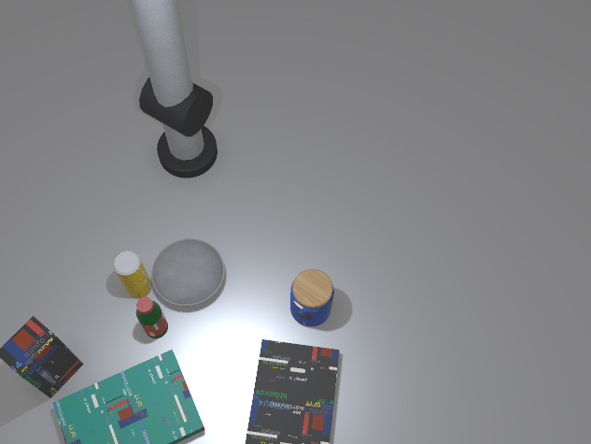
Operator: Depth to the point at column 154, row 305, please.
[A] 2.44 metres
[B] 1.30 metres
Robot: B
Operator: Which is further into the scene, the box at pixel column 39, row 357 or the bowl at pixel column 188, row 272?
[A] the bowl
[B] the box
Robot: A
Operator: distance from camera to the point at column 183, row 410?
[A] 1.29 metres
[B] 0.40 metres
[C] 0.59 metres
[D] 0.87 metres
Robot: A
